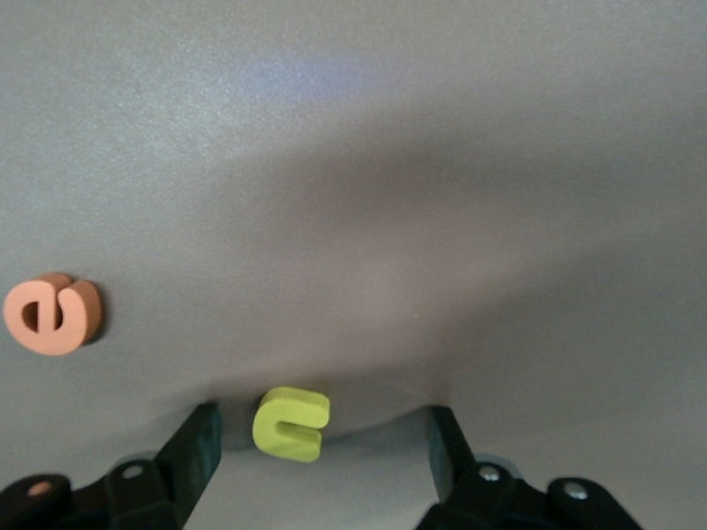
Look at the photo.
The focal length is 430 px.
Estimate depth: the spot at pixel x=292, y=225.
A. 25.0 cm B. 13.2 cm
B. 13.2 cm
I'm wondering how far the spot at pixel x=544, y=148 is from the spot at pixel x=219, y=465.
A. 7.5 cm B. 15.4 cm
B. 15.4 cm
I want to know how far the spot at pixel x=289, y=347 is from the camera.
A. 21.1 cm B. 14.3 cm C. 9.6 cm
B. 14.3 cm
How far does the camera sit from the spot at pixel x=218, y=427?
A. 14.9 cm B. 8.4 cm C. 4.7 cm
A. 14.9 cm
